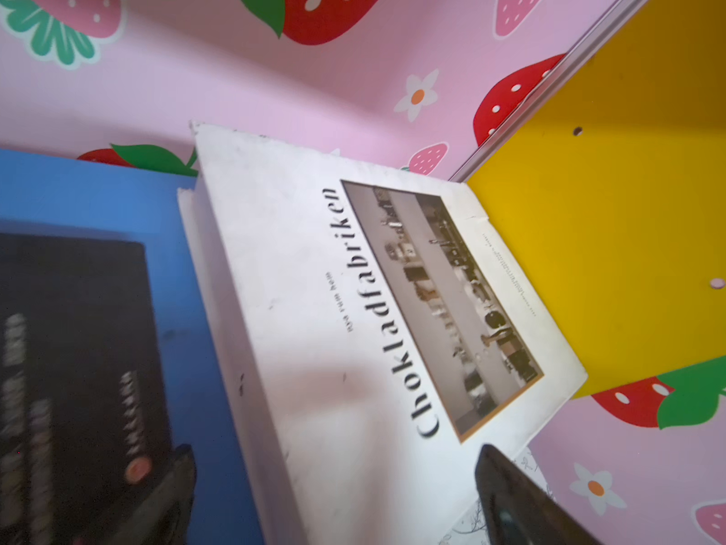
lens-to-spot at (122, 47) distance ... 243 millimeters.
the spot at (640, 146) vs the spot at (215, 165) closest ... The spot at (215, 165).
the spot at (195, 25) camera range ... 254 millimeters.
the spot at (139, 208)-the spot at (480, 374) closer to camera ... The spot at (139, 208).
